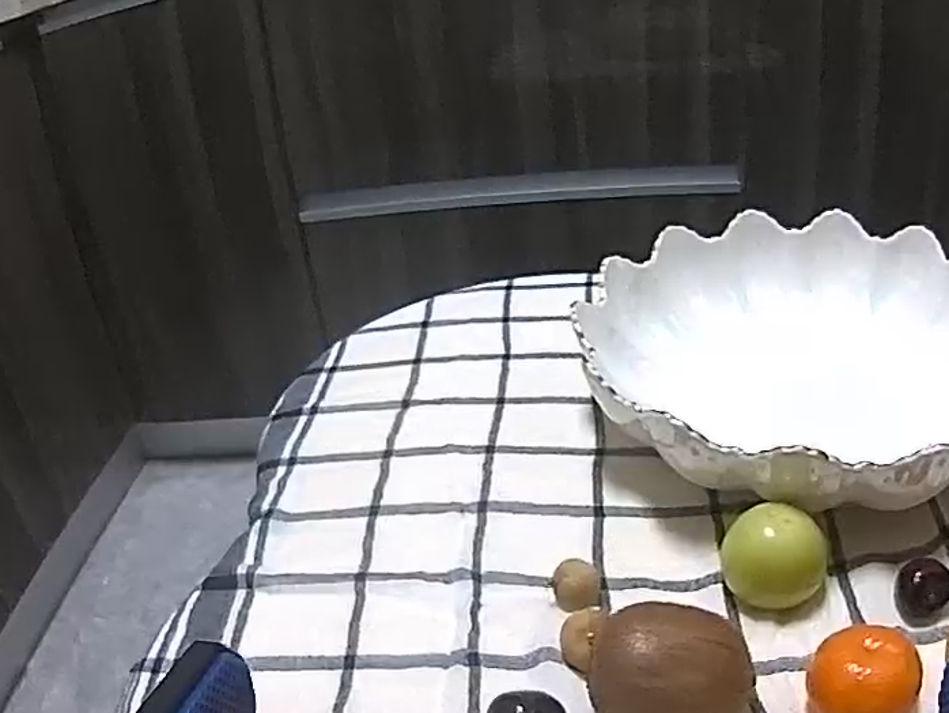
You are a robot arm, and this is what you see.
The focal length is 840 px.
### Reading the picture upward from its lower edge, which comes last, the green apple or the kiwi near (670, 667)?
The green apple

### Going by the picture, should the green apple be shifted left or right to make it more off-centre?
Right

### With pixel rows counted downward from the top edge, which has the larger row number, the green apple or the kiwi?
The kiwi

